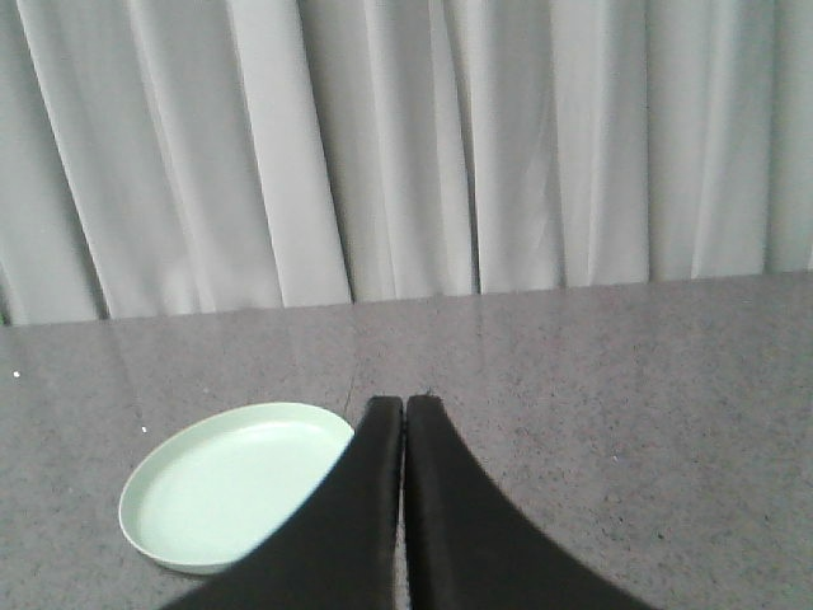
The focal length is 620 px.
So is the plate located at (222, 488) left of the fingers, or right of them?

Left

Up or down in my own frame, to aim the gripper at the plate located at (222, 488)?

Down

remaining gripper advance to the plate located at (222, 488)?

30.0 centimetres

